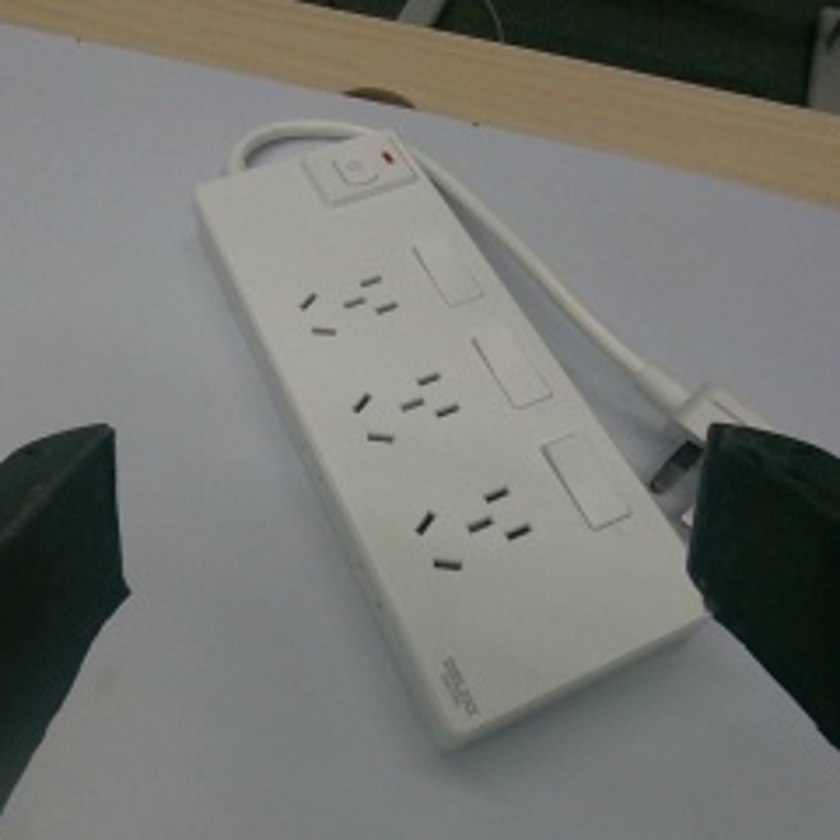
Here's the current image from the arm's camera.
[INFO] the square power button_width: 3.6 centimetres.
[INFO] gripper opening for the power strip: 8.5 centimetres.
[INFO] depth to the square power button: 28.7 centimetres.
